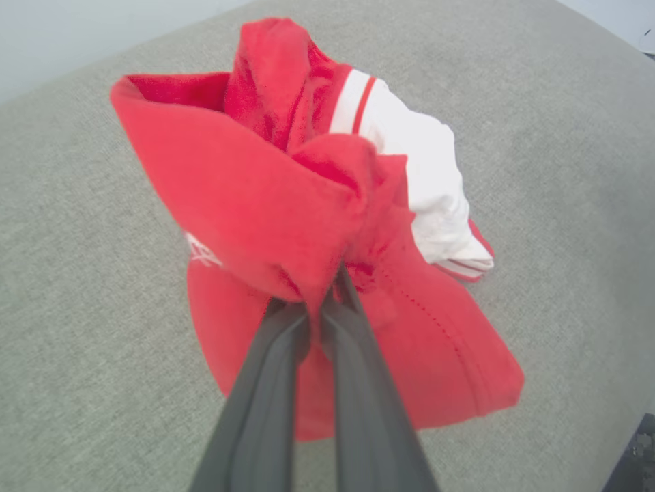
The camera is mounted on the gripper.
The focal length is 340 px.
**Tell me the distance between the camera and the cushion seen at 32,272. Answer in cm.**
19.3 cm or so.

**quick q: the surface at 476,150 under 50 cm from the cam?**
yes

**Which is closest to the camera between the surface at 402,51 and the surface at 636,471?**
The surface at 402,51, by the look of it.

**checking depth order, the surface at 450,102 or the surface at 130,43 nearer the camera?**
The surface at 450,102.

